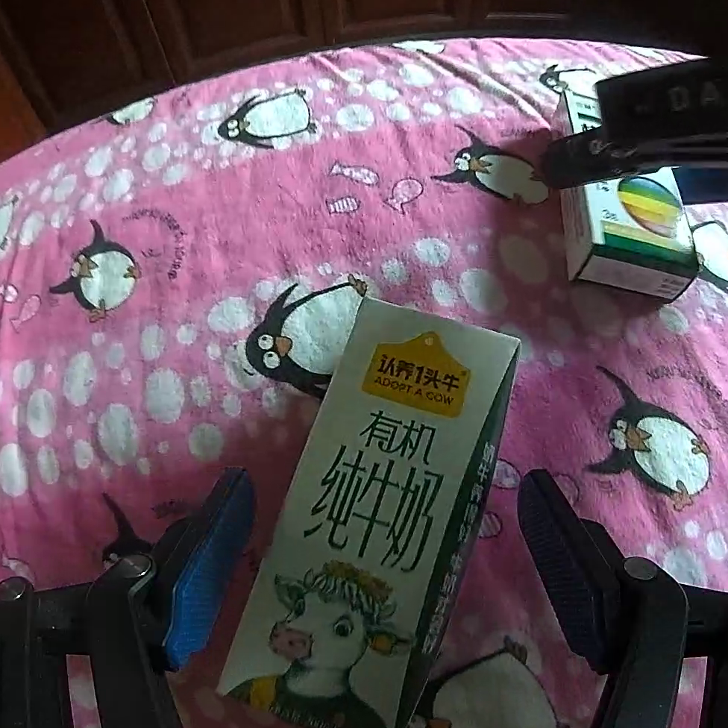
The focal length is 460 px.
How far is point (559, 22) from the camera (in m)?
1.018
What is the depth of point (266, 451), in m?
0.153
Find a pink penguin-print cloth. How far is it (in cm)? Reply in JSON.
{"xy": [66, 374], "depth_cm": 16.4}
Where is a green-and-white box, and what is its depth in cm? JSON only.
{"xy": [340, 629], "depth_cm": 9.7}
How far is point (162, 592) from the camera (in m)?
0.066
